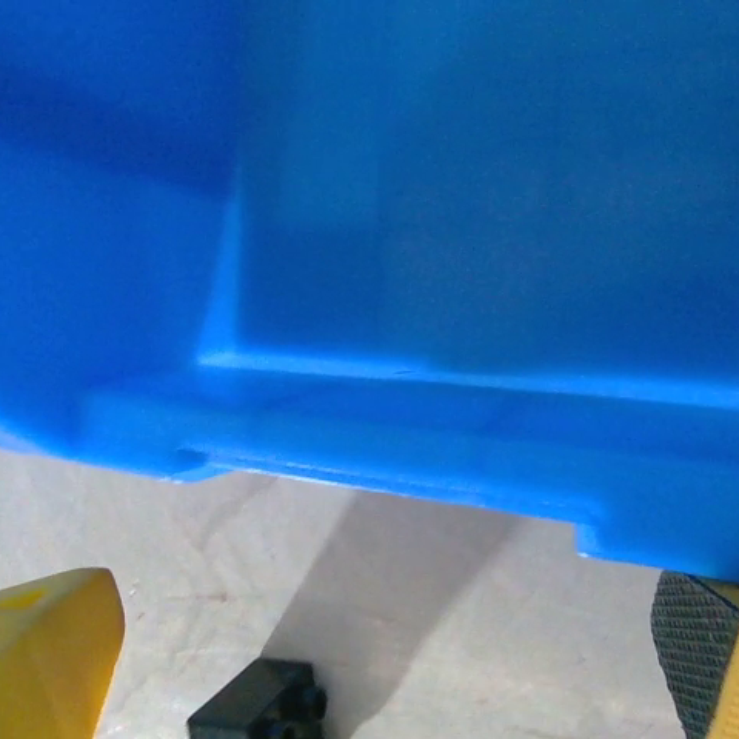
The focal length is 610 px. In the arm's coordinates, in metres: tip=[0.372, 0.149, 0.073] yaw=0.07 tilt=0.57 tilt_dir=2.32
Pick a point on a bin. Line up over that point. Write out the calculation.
Bin: pixel (402, 447)
Where the gripper would land: (480, 506)
Error right in the image ≈ 0.003 m
Error up in the image ≈ 0.024 m
Image right, in the arm's axes = (cos(yaw), sin(yaw)) = (cos(0.07), sin(0.07)) = (0.998, 0.070)
Image up, in the arm's axes = (-sin(yaw), cos(yaw)) = (-0.070, 0.998)
Move = error right × image right + error up × image up = 0.003 × (0.998, 0.070) + 0.024 × (-0.070, 0.998) = (0.001, 0.024) m
Target = tip + move = (0.372, 0.149) + (0.001, 0.024) = (0.373, 0.173) m
Distance to move = √(0.001² + 0.024²) = 0.024 m
Lined up already (within 0.02 m)? 0.024 ≥ 0.02, so no
